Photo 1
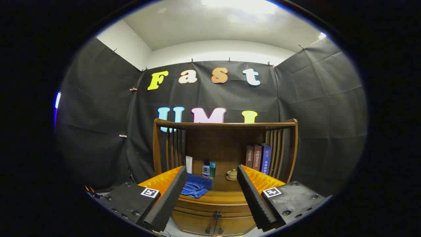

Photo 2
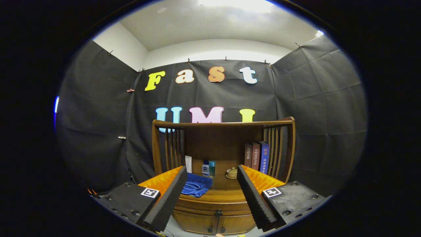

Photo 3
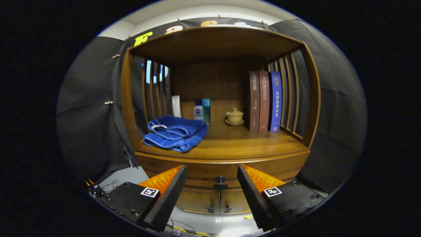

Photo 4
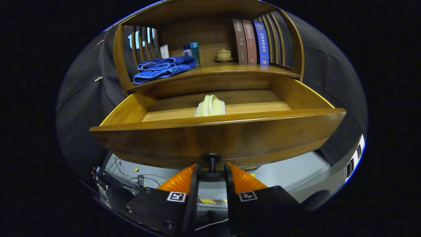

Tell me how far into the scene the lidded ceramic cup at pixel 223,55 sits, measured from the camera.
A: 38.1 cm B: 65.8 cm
A
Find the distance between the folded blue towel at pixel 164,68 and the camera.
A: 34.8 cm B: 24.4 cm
B
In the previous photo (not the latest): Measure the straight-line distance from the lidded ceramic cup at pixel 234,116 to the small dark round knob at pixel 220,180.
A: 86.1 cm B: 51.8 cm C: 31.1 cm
C
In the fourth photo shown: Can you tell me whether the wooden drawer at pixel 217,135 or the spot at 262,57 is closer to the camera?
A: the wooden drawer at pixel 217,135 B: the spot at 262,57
A
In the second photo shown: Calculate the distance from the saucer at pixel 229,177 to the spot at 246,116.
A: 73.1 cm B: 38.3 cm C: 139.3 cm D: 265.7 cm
A
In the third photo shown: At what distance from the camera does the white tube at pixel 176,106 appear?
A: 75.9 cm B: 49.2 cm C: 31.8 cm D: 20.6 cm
B
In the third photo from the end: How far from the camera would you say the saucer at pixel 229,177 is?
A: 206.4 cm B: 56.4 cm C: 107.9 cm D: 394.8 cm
B
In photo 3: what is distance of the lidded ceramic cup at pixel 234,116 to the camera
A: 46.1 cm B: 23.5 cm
A
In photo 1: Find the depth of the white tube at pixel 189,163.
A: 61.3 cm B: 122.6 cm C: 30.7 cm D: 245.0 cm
A
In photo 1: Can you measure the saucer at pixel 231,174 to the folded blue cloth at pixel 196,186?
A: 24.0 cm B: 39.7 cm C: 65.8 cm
A
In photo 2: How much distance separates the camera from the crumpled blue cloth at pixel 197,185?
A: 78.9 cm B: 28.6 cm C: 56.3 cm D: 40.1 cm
D
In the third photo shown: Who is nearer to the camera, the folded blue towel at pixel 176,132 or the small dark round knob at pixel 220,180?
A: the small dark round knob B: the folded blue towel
A
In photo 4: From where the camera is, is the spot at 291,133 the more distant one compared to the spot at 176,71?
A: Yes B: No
B
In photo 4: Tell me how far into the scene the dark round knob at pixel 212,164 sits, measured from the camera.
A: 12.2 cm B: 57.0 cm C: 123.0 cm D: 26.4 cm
A
